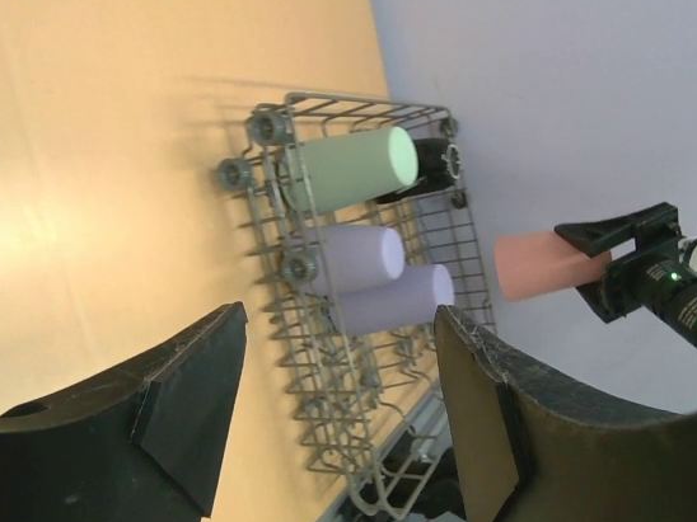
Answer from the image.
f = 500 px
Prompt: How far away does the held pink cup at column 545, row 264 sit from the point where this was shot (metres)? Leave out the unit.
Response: 0.559

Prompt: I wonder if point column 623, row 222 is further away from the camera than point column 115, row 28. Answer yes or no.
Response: Yes

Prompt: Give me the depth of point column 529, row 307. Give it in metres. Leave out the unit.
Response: 0.814

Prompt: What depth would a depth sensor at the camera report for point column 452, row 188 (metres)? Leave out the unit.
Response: 0.813

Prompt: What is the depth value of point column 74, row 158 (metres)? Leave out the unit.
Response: 0.353

